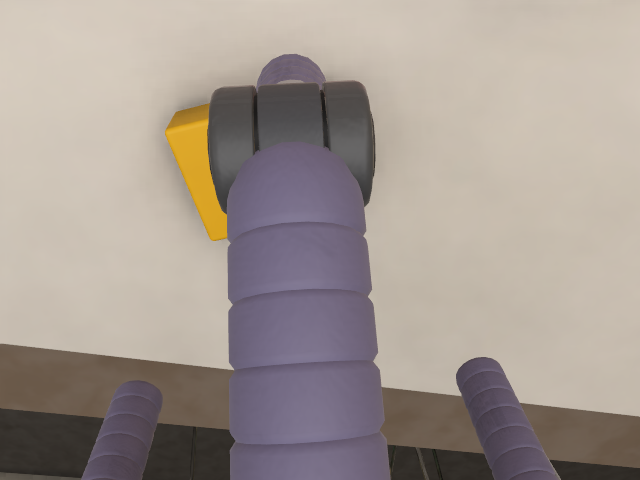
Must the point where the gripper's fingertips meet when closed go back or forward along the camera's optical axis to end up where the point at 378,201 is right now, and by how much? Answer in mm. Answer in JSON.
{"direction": "forward", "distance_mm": 90}

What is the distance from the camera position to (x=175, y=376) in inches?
13.59

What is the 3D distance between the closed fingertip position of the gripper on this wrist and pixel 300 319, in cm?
9.2

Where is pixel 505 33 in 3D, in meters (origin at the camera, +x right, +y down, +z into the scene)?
(0.070, -0.078, 0.185)

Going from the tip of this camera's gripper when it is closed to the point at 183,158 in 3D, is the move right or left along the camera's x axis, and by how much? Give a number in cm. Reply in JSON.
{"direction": "left", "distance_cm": 4.6}

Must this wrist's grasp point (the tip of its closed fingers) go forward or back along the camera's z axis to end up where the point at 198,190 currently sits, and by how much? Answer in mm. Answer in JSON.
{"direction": "forward", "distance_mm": 58}

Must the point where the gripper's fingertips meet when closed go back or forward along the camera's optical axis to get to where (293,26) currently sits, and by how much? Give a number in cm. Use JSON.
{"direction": "forward", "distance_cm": 4.8}

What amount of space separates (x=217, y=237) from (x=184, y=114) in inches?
1.95

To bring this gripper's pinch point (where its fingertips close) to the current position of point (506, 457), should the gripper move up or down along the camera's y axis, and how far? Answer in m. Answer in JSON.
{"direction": "down", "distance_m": 0.035}

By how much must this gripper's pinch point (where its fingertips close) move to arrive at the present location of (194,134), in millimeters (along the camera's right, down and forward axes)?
(-41, -55, 45)

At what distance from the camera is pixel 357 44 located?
18.4 centimetres

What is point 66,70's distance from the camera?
0.183m

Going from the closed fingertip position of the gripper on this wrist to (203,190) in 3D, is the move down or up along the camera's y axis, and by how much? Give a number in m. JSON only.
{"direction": "up", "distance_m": 0.036}

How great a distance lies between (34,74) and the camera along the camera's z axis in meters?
0.184

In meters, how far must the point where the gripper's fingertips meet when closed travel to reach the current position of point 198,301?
0.130

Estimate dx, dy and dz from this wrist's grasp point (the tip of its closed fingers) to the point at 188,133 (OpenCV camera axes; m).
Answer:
(-0.043, -0.056, 0.045)

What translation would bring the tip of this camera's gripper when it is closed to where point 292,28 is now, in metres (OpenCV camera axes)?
(-0.006, -0.095, 0.048)

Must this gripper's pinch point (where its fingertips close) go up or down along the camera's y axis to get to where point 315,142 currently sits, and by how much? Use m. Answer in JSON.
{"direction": "up", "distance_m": 0.027}
